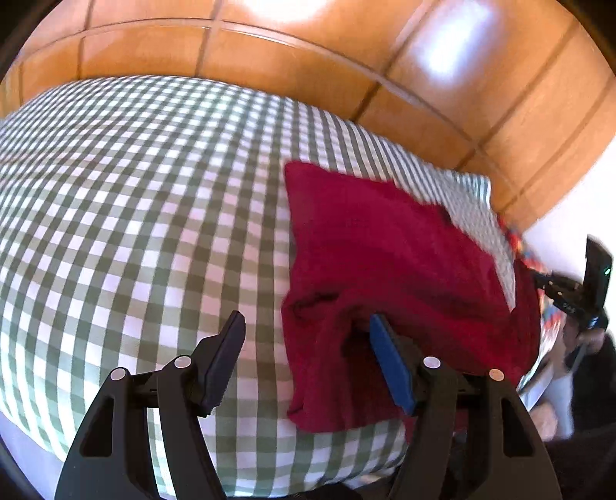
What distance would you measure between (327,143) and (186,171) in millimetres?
237

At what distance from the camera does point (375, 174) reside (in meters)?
0.374

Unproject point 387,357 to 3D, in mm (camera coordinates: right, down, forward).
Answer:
(33, 43, 89)

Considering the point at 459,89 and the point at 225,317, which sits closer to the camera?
the point at 225,317

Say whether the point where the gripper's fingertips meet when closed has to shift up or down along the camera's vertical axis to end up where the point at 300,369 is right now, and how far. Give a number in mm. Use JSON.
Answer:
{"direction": "down", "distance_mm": 52}

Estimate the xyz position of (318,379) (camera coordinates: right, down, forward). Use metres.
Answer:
(0.007, 0.081, 0.140)

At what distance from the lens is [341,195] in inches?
10.39

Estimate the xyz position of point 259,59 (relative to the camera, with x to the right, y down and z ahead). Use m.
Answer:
(-0.103, -0.416, 0.364)

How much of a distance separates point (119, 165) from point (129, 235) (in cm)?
10.5

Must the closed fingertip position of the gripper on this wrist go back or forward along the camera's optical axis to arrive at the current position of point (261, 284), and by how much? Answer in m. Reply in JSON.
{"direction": "forward", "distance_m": 0.065}

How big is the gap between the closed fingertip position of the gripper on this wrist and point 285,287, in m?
0.075

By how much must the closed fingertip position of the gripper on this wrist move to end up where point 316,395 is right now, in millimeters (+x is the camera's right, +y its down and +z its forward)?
(5, 57, 5)

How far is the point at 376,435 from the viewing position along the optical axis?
0.159 m

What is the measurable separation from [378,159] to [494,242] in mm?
452

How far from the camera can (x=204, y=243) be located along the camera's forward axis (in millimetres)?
192

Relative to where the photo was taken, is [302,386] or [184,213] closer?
[302,386]

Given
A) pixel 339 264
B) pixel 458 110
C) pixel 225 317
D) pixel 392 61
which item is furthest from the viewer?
pixel 458 110

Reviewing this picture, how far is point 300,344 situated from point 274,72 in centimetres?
52.0

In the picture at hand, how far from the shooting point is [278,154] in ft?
0.968

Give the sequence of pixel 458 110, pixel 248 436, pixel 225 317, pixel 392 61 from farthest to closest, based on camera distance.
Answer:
pixel 458 110
pixel 392 61
pixel 225 317
pixel 248 436

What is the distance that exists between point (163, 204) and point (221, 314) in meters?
0.121

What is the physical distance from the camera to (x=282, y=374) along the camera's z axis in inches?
6.41

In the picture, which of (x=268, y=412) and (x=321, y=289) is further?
(x=321, y=289)

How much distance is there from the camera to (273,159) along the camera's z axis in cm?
28.6

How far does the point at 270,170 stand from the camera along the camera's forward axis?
272 mm

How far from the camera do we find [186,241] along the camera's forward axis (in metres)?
0.186

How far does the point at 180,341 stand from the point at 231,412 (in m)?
0.063
